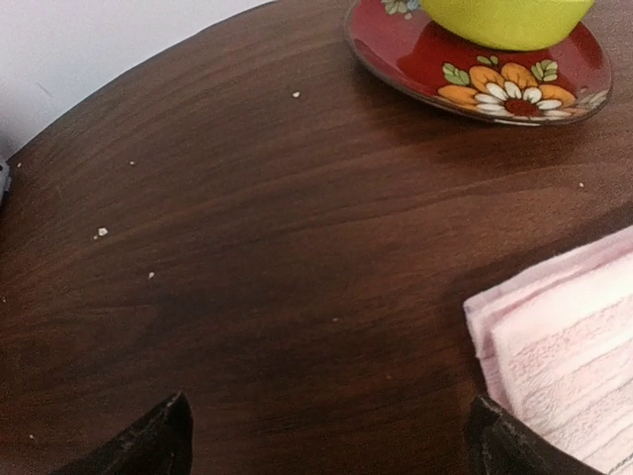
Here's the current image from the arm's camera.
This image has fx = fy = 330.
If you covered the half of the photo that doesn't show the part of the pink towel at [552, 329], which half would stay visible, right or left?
Right
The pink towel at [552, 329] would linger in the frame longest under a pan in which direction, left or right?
Right
